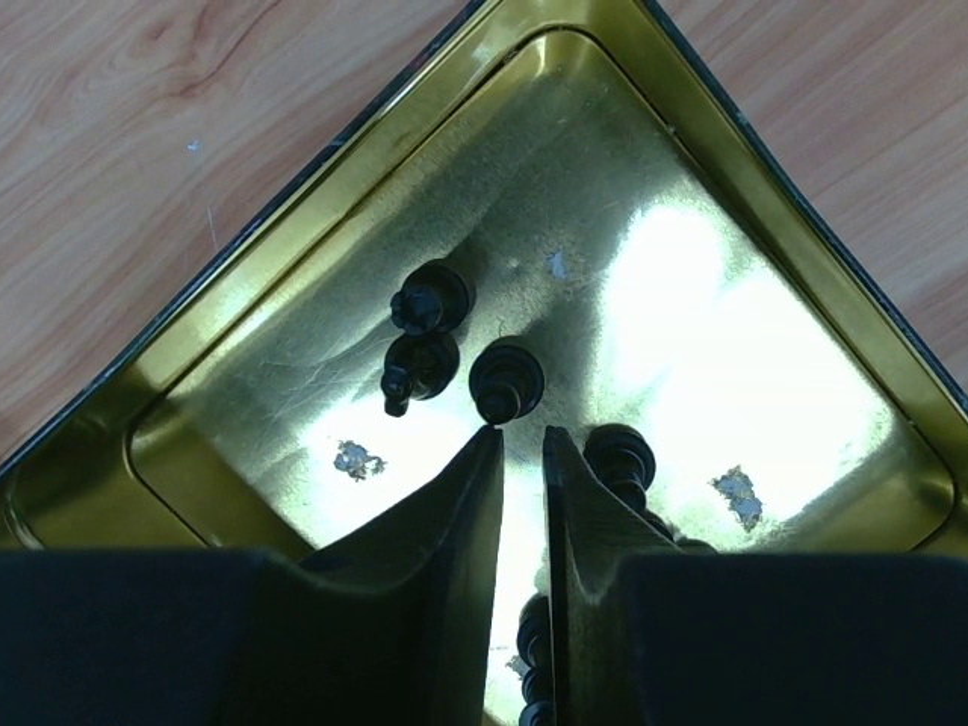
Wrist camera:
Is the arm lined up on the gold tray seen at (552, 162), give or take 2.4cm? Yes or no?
No.
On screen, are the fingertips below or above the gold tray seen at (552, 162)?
Below.
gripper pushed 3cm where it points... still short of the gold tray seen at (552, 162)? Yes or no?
Yes.
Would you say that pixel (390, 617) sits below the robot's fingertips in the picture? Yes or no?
Yes.
